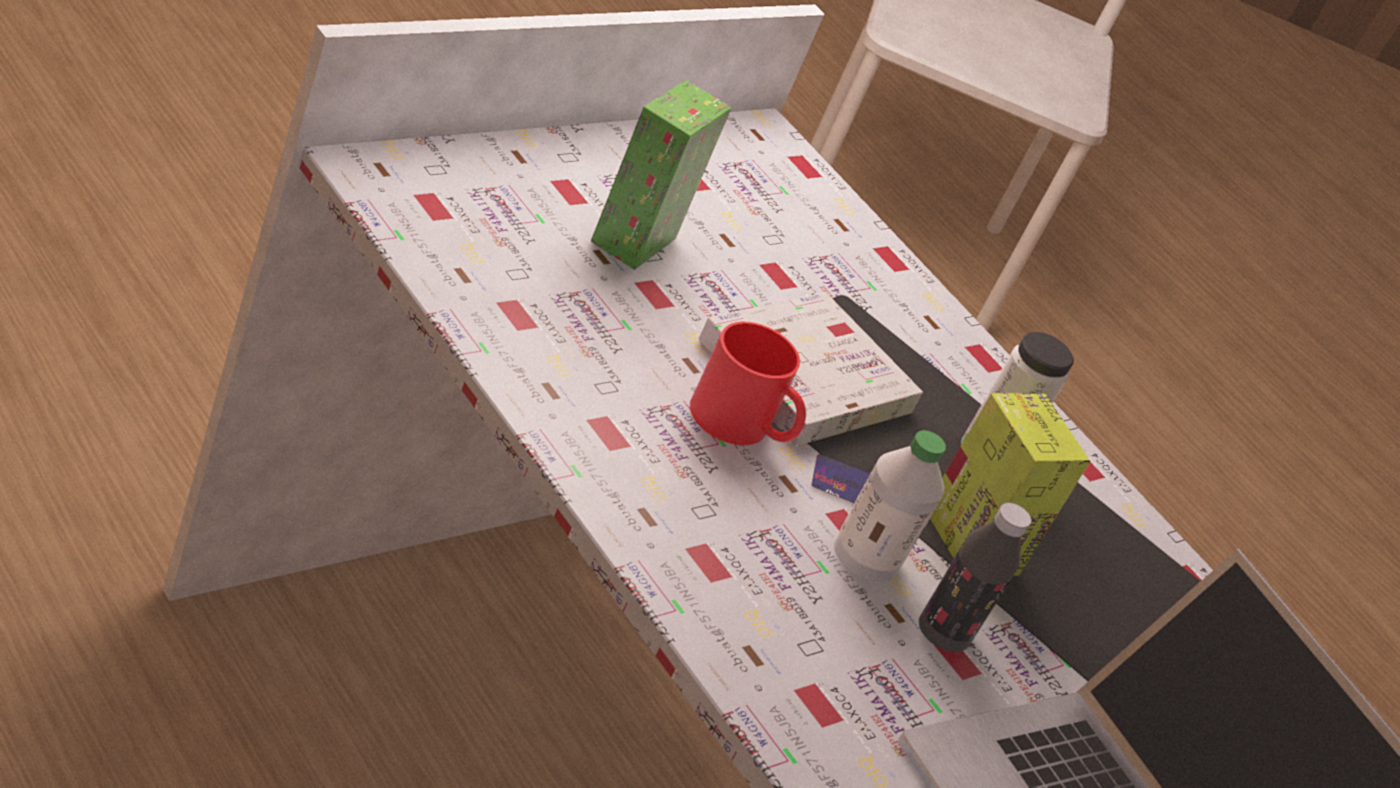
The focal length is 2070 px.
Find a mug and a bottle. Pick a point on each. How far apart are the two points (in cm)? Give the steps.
Mug: pixel (748, 386), depth ≈ 202.0 cm
Bottle: pixel (975, 580), depth ≈ 189.0 cm
Difference in the image plane ≈ 27.0 cm
Depth difference = 202.0 - 189.0 = 13.0 cm
Straight-line distance = sqrt(difference in the image plane^2 + depth difference^2) = sqrt(27.0^2 + 13.0^2) = 30.0 cm
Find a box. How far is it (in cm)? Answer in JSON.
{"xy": [1010, 470], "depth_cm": 196.9}
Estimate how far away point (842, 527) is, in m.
1.992
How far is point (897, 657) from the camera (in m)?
1.912
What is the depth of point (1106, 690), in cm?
192.9
